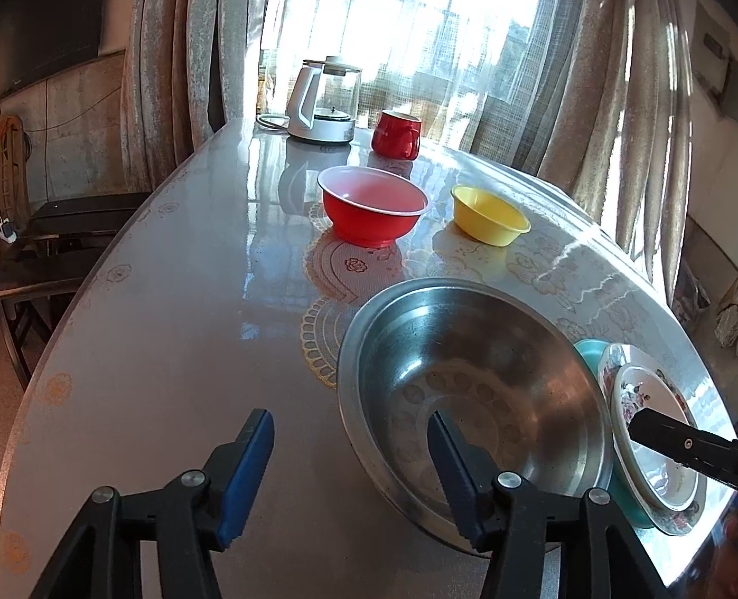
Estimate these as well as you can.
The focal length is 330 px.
Who's closer to the camera, the spot at pixel 356,297 or the table seen at 167,330?
That would be the table seen at 167,330.

Camera distance of the spot at pixel 569,235 (millimeters)?
Roughly 547 mm.

From the camera's point of view, is the spot at pixel 286,254 more than 100 mm away? (Y/N)
Y

Say whether the spot at pixel 397,225 is located less than 400 mm from the camera that shot this. (Y/N)
Y

How far from the camera would you say the spot at pixel 290,278 is (millimeters)?
Estimated at 264 mm.

Not the pixel distance, the real one: how far is the table seen at 167,330 from the spot at pixel 93,169 (millimeters)?
Close to 1345 mm.

Work out how far the spot at pixel 93,169 is from the camera's viewpoint. [millimeters]
I'd say 897 mm.

The spot at pixel 245,559 is how far from the camera (millimeters)?
I'd estimate 109 mm.

